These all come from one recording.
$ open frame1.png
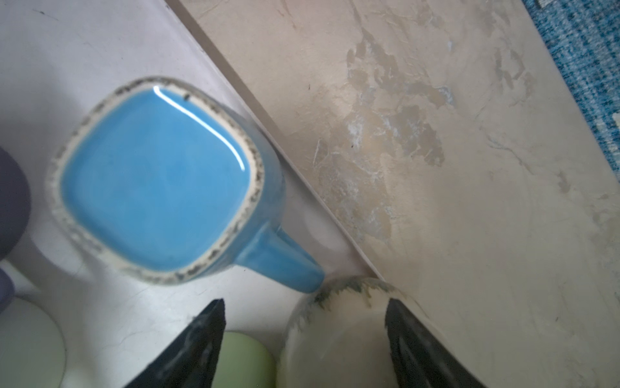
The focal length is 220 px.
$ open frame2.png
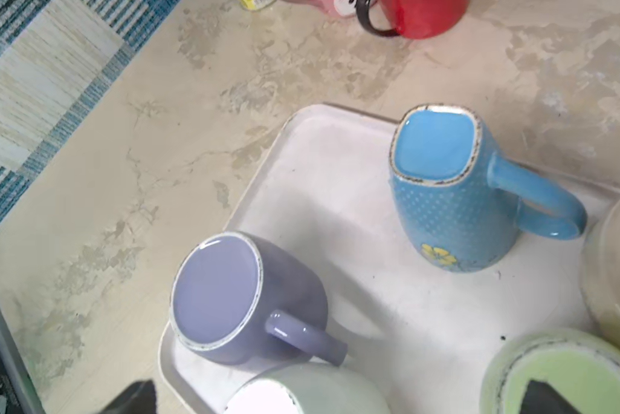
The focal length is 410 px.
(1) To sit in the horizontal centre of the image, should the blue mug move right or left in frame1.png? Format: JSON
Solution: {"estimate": "right"}
